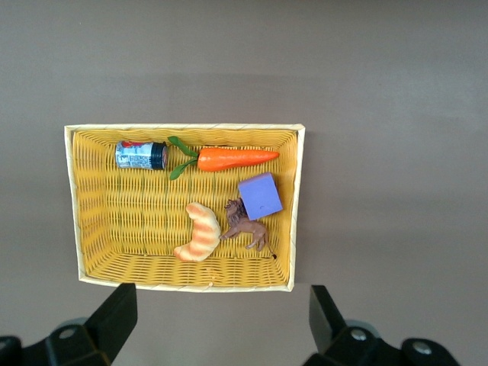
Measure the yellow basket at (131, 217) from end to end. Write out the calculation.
Actual size ≈ 38.4 cm
Opposite edges: (73, 208), (296, 208)
Size in pixels = 296 - 73 = 223 px
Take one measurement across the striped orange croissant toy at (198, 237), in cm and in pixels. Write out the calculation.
Actual size ≈ 10.3 cm
Opposite edges: (192, 261), (207, 208)
Size in pixels = sqrt((207 - 192)^2 + (261 - 208)^2) = 55 px
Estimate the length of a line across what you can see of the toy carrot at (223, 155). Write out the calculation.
Actual size ≈ 15.6 cm
Opposite edges: (191, 157), (278, 153)
Size in pixels = sqrt((278 - 191)^2 + (157 - 153)^2) = 87 px
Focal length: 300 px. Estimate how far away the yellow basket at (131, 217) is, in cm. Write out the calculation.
Depth = focal length * actual size / size in pixels = 300 * 38.4 / 223 = 51.7 cm
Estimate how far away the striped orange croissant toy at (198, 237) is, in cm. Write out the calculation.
Depth = focal length * actual size / size in pixels = 300 * 10.3 / 55 = 56.2 cm
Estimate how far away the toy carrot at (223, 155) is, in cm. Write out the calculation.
Depth = focal length * actual size / size in pixels = 300 * 15.6 / 87 = 53.8 cm
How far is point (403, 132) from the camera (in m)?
0.537
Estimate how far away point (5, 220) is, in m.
0.575
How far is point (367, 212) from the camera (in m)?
0.563
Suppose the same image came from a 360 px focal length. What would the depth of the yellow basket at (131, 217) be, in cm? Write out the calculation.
Depth = focal length * actual size / size in pixels = 360 * 38.4 / 223 = 62.0 cm
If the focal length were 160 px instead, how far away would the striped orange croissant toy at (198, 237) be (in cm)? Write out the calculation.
Depth = focal length * actual size / size in pixels = 160 * 10.3 / 55 = 30.0 cm
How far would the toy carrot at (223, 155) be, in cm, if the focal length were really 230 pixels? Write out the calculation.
Depth = focal length * actual size / size in pixels = 230 * 15.6 / 87 = 41.2 cm
